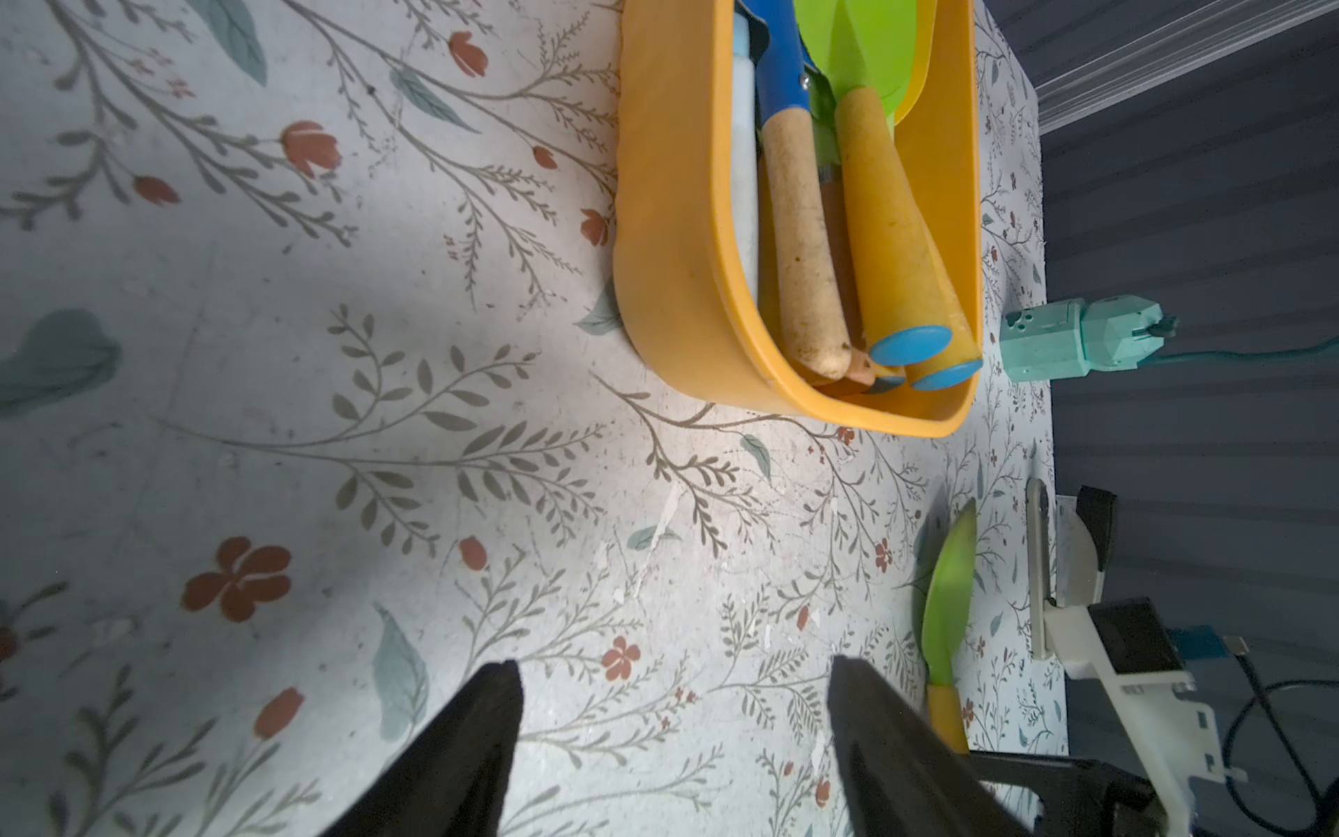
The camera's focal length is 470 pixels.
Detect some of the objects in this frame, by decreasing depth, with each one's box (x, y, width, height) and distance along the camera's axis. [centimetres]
yellow handled green spatula: [921, 499, 56, 255]; 29.0 cm
yellow handled green spatula: [795, 0, 158, 366]; 19.6 cm
wooden handled tool: [758, 160, 130, 235]; 17.2 cm
wooden handled tool: [746, 0, 106, 380]; 15.4 cm
yellow plastic bin: [614, 0, 369, 437]; 12.5 cm

